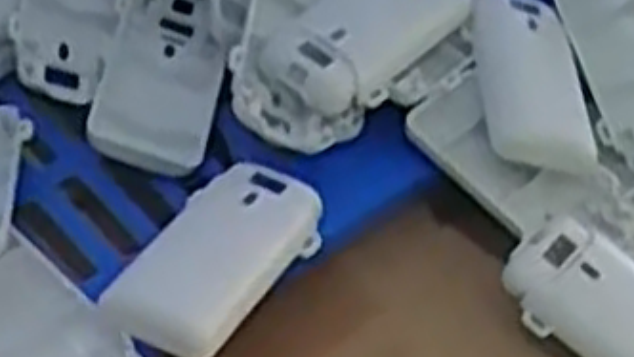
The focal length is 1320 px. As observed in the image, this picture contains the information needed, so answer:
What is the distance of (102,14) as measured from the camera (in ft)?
1.795

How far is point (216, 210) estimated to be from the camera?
49.2 cm

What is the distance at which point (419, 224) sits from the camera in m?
0.520

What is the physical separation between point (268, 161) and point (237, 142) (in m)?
0.014

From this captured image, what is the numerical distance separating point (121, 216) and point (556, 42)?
0.636ft

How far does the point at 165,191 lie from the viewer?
1.685 feet

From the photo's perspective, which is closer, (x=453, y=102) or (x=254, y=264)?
(x=254, y=264)

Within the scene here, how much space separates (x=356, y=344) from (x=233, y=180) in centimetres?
7.7

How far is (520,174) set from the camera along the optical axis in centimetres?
52.1

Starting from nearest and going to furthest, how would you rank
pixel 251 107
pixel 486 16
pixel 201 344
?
1. pixel 201 344
2. pixel 251 107
3. pixel 486 16

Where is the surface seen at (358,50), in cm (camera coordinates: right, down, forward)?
(1.6, -5.0, 52.1)

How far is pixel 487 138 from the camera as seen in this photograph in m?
0.526

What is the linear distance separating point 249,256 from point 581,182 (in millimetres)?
139

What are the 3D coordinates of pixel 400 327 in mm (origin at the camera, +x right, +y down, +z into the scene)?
(31, 56, 499)

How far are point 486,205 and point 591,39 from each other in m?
0.097

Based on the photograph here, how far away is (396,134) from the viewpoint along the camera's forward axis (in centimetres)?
52.3

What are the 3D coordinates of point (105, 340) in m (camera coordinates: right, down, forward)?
(-0.073, 0.056, 0.458)

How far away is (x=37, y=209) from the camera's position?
514 mm

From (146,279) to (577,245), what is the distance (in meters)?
0.159

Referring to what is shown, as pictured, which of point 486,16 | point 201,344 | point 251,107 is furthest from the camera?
point 486,16

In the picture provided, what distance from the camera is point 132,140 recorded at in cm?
52.2

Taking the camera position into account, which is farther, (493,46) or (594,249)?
(493,46)
